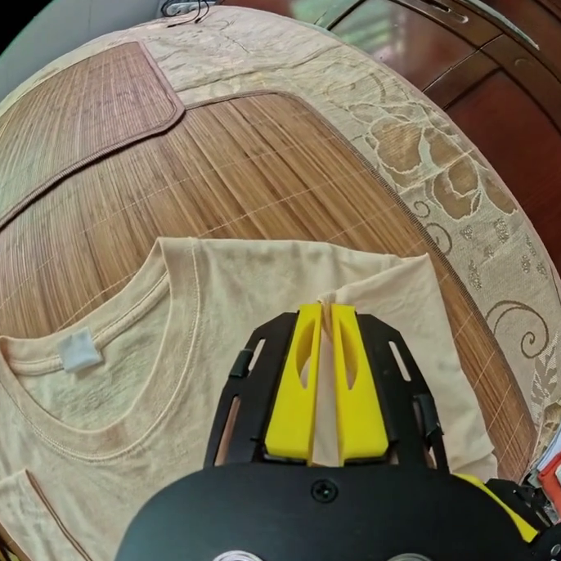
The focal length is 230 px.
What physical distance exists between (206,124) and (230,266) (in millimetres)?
252

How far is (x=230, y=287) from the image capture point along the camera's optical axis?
22.5 cm

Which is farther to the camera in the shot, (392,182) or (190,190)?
(392,182)

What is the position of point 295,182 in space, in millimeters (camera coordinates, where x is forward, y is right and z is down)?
(298, 17, -131)

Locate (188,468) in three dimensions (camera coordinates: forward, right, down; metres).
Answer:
(0.153, -0.090, 0.158)

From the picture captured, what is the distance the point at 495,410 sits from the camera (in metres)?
0.219

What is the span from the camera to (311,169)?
12.37 inches

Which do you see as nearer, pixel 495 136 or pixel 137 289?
pixel 137 289

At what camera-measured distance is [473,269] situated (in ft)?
0.983

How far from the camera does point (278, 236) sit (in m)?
0.261

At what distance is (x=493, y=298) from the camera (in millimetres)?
284

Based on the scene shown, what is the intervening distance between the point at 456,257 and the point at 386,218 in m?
0.145

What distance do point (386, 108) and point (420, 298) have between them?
38.7 cm

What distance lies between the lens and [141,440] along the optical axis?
156mm

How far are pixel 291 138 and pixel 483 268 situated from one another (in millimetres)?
388

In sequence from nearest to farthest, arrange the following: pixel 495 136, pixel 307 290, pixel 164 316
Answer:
1. pixel 164 316
2. pixel 307 290
3. pixel 495 136

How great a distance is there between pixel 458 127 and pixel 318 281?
0.444 meters

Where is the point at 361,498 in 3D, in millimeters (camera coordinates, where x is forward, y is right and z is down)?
(35, 16, 50)

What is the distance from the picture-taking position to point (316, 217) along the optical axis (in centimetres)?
28.2

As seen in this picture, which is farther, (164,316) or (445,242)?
(445,242)

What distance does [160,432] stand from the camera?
16.3 centimetres

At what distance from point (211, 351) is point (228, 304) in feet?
0.152

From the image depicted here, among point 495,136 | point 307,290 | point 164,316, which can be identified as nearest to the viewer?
point 164,316
